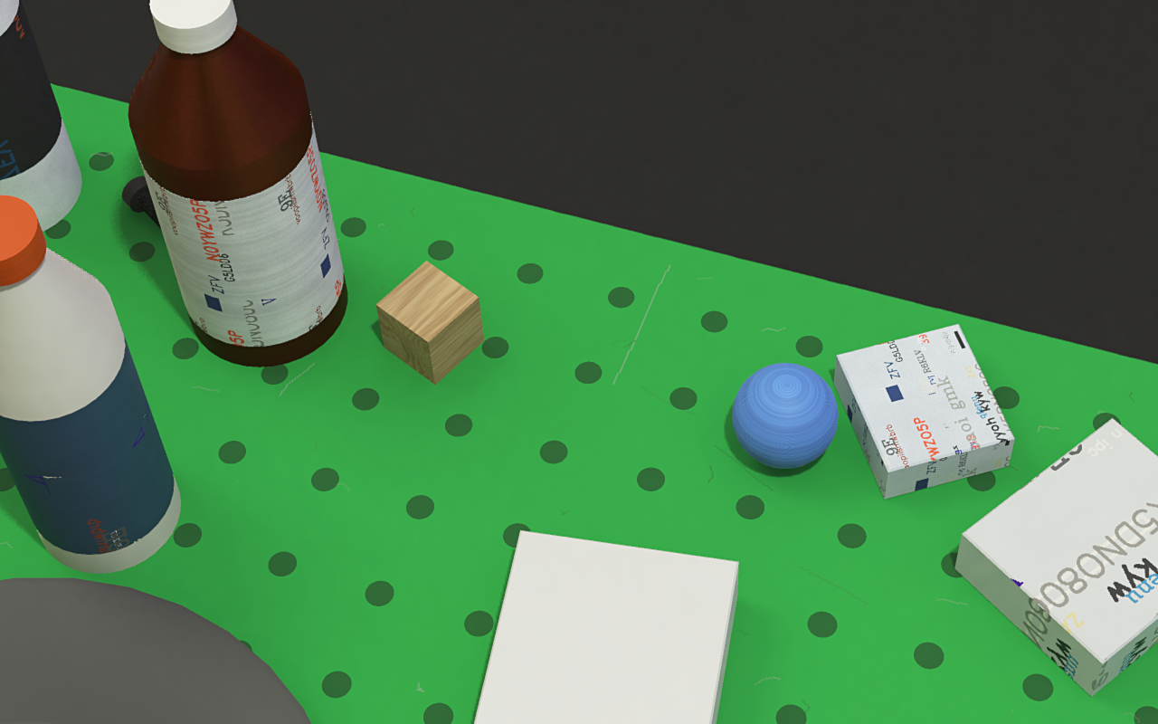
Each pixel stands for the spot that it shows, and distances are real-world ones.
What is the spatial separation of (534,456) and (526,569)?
0.251 feet

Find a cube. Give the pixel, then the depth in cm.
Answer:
(431,322), 89.1 cm

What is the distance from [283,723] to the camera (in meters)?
0.801

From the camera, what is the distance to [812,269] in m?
1.736

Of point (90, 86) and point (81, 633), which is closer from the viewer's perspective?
point (81, 633)

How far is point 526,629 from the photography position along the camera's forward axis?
2.645 ft

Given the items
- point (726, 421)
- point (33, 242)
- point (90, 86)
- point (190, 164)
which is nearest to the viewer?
point (33, 242)

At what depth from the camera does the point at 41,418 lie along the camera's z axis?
30.40 inches

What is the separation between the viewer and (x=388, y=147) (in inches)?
72.10

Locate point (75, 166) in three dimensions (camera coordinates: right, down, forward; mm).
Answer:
(-229, -89, 974)

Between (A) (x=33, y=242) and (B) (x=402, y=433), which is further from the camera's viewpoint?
(B) (x=402, y=433)

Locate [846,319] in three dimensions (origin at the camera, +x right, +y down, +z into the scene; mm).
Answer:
(115, -18, 921)

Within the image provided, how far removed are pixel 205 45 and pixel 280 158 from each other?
0.058 m

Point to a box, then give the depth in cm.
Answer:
(923,411), 86.6 cm

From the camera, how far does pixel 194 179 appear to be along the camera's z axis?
0.820 m

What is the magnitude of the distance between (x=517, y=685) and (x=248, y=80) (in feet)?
0.816

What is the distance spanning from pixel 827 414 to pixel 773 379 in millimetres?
25

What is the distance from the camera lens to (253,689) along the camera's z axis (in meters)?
0.810

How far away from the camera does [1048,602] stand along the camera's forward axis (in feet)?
2.641
